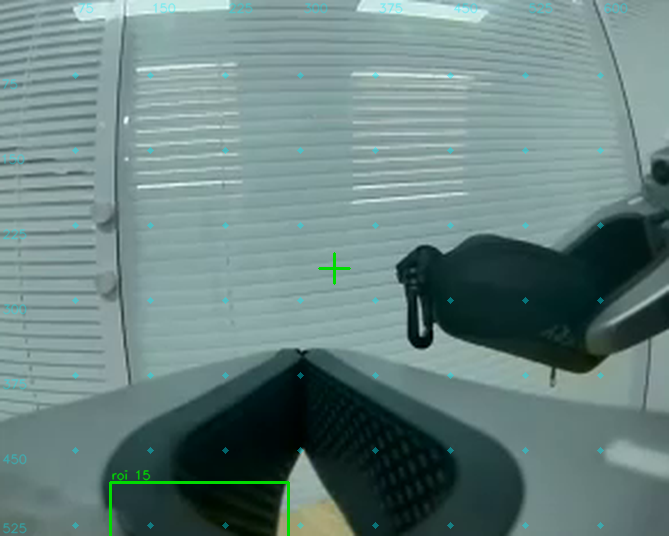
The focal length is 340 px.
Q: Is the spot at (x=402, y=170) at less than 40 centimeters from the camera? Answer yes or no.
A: No
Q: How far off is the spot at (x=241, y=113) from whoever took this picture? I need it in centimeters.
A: 46.5
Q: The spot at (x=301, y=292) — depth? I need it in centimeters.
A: 52.4
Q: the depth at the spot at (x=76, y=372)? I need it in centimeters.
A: 45.1
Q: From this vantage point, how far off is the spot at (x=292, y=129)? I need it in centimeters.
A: 48.7
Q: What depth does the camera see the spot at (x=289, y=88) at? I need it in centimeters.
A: 47.6
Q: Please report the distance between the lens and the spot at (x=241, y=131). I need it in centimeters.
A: 46.9
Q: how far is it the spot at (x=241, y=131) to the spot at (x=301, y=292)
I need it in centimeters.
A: 25.7
